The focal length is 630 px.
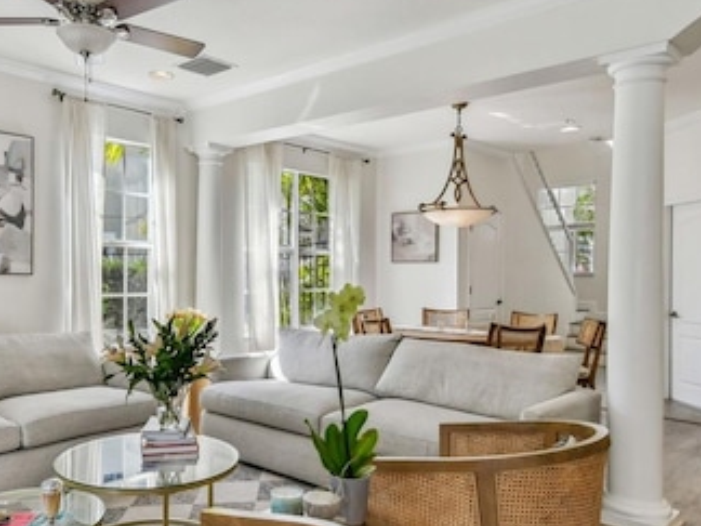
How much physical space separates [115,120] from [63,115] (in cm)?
53

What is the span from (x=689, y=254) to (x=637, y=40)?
13.3ft

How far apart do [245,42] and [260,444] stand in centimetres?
263

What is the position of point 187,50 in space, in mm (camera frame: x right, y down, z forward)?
(-790, -1019, 2934)

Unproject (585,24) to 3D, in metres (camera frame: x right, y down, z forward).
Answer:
(1.17, -1.23, 3.48)

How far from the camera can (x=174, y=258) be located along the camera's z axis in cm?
535

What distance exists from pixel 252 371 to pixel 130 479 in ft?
9.17

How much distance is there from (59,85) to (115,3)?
247cm

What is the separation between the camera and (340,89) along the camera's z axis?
449 cm

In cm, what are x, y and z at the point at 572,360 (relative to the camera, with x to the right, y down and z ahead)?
(118, 53, 373)

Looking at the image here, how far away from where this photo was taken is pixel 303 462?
3.83 metres

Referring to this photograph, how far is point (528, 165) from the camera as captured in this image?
8.60 meters

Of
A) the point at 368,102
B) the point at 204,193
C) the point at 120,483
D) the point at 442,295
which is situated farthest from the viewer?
the point at 442,295

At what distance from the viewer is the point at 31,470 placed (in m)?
3.34

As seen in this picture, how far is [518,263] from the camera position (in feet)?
28.3

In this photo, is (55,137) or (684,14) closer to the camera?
(684,14)

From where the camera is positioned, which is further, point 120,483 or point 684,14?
point 684,14

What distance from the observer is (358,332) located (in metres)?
5.75

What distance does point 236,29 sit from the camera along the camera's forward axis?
385 cm

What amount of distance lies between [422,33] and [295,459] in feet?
8.96

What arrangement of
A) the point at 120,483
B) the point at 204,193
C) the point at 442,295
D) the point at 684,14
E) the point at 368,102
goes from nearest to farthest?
the point at 120,483 → the point at 684,14 → the point at 368,102 → the point at 204,193 → the point at 442,295

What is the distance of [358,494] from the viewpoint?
2.11m

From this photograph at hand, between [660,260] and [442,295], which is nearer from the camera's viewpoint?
[660,260]
